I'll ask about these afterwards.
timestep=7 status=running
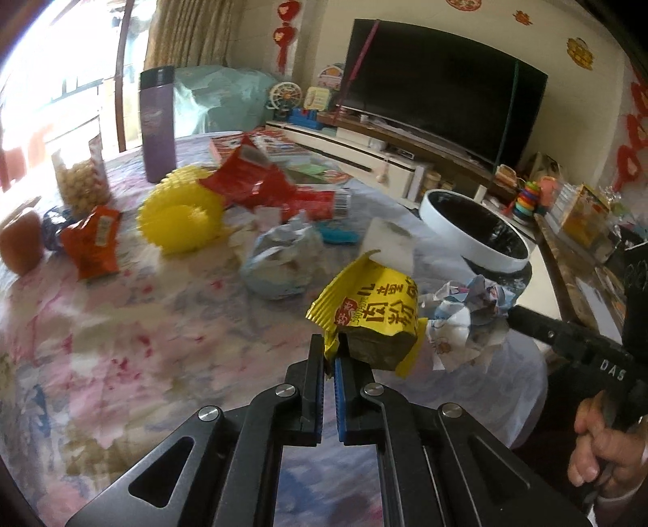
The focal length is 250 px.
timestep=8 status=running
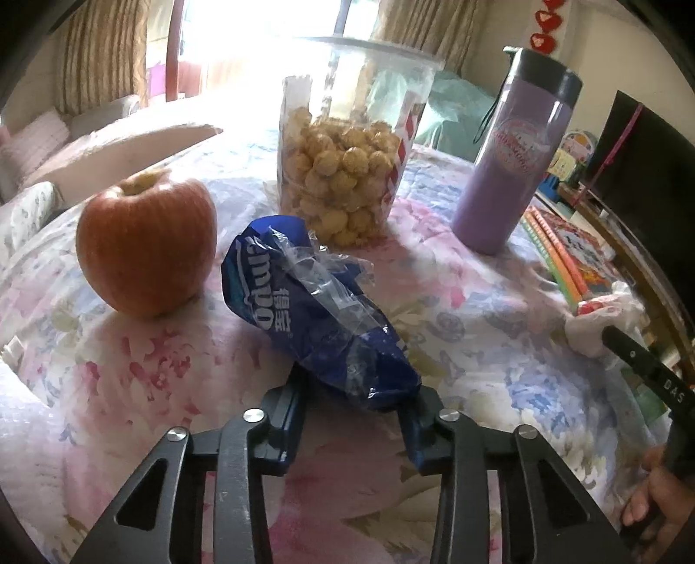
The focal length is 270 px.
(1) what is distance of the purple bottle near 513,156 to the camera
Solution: 14 cm
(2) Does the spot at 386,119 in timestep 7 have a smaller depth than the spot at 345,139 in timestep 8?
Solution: no
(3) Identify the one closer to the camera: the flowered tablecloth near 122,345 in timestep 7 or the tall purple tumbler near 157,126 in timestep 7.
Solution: the flowered tablecloth
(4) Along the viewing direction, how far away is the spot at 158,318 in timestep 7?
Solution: 17 cm
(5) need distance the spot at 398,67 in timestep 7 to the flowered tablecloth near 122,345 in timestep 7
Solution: 163 cm
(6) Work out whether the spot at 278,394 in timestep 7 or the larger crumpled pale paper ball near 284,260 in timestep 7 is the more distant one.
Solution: the larger crumpled pale paper ball near 284,260 in timestep 7
